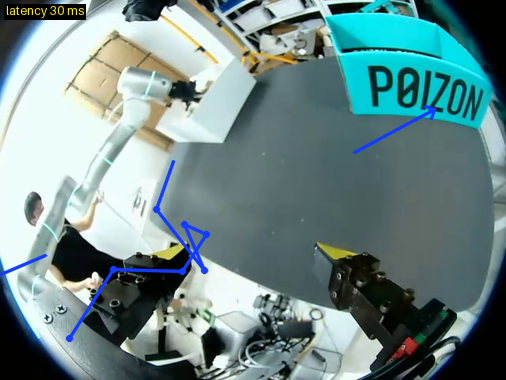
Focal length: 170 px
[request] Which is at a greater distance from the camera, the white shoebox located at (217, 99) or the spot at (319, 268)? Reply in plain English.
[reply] The more distant is the white shoebox located at (217, 99).
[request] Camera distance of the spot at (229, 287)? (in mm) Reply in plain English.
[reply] Approximately 1150 millimeters.
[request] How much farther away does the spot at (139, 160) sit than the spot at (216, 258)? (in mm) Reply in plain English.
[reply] Roughly 904 millimeters.
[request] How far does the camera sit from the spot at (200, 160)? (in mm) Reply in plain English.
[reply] Maybe 563 millimeters.
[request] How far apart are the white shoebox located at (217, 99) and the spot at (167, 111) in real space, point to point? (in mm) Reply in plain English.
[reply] Just about 373 millimeters.
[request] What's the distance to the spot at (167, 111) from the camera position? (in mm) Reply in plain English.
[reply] The camera is 664 millimeters from the spot at (167, 111).
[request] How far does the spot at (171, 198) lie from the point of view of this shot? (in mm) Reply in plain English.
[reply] It's roughly 602 millimeters from the lens.
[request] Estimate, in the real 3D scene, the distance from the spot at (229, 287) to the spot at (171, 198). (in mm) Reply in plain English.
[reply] 929 millimeters or so.
